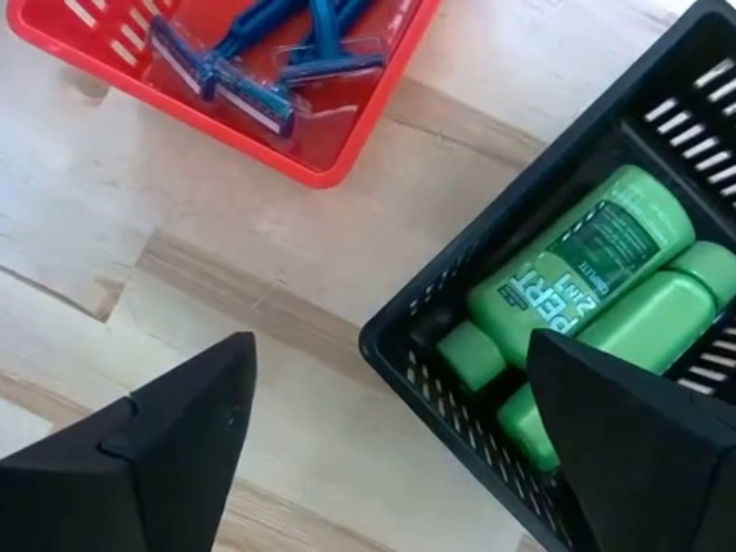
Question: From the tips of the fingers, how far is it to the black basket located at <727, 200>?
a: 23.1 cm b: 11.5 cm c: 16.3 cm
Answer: c

